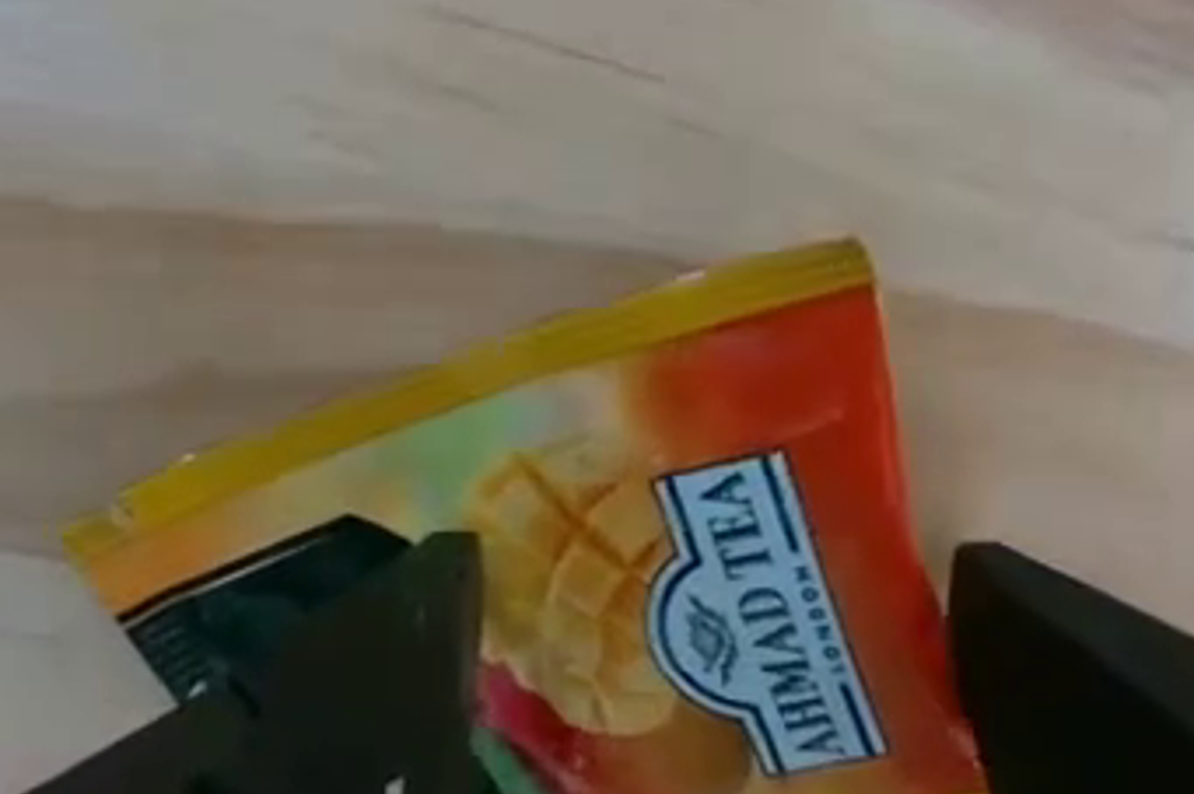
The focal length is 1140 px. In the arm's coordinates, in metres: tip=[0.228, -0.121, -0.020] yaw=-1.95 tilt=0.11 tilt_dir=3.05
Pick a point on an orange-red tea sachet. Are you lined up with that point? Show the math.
Orange-red tea sachet: pixel (646, 606)
Going straight down, the gripper lands at: (723, 586)
Offset right in the image ≈ -0.009 m
Offset up in the image ≈ 0.011 m
Image right, in the arm's axes = (cos(yaw), sin(yaw)) = (cos(-1.95), sin(-1.95)) = (-0.370, -0.929)
Image up, in the arm's axes = (-sin(yaw), cos(yaw)) = (0.929, -0.370)
Move = offset right × image right + offset up × image up = -0.009 × (-0.370, -0.929) + 0.011 × (0.929, -0.370) = (0.014, 0.004) m
New position = tip + move = (0.228, -0.121) + (0.014, 0.004) = (0.242, -0.117) m
Distance to move = √(0.014² + 0.004²) = 0.015 m
Lined up (within 0.02 m)? 0.015 < 0.02, so yes
